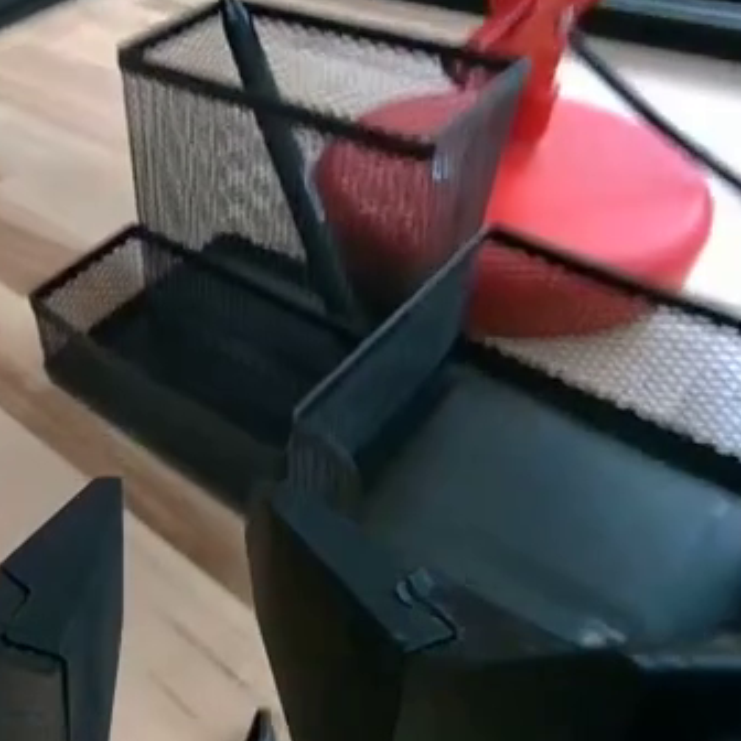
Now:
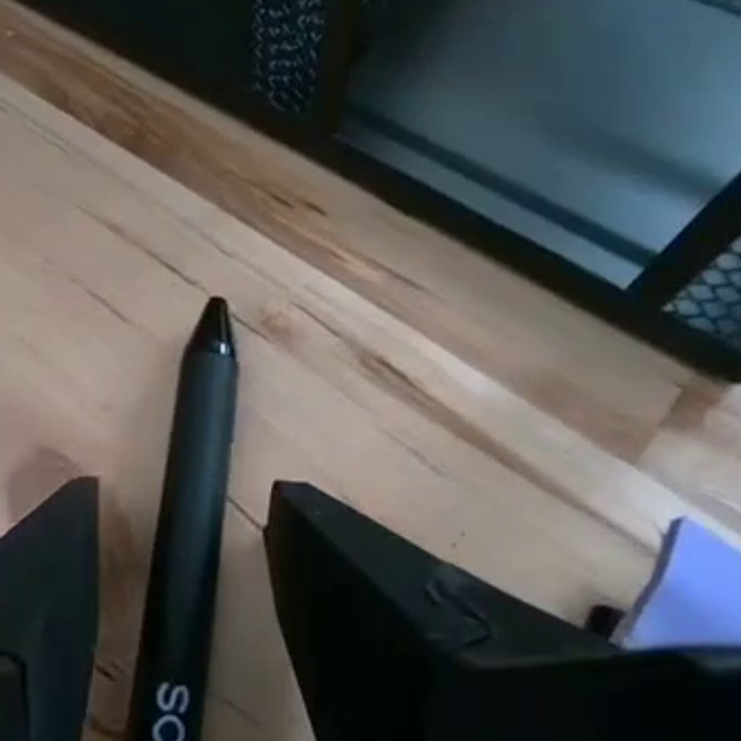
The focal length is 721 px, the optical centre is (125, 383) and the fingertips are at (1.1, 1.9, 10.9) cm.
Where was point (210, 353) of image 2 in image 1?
out of view
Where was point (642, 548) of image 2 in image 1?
out of view
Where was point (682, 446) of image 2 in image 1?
out of view
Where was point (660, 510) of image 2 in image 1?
out of view
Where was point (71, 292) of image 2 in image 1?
[152, 687]
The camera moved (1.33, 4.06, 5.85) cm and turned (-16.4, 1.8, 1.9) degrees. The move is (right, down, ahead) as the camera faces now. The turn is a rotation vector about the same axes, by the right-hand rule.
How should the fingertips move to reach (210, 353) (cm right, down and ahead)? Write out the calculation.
In image 1: out of view, so can't triangulate
Depth by eye ≈ 12.0 cm
Right of the camera = (x − centre x) × depth ÷ focal length = (210 − 125) × 12.0 ÷ 721 = 1.4 cm
Down from the camera = (y − centre y) × depth ÷ focal length = (353 − 383) × 12.0 ÷ 721 = -0.5 cm
Offset = (right, down, depth) − fingertips = (1.4, -0.5, 12.0) − (1.1, 1.9, 10.9) = (0.3, -2.4, 1.1) cm
If I closed now, would that point be between the fingertips? no
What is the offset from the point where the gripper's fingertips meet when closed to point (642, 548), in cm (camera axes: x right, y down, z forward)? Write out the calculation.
In image 1: out of view, so can't triangulate
Depth by eye ≈ 10.5 cm
Right of the camera = (x − centre x) × depth ÷ focal length = (642 − 125) × 10.5 ÷ 721 = 7.5 cm
Down from the camera = (y − centre y) × depth ÷ focal length = (548 − 383) × 10.5 ÷ 721 = 2.4 cm
Offset = (right, down, depth) − fingertips = (7.5, 2.4, 10.5) − (1.1, 1.9, 10.9) = (6.4, 0.5, -0.4) cm
If I closed now, would that point be between the fingertips? no
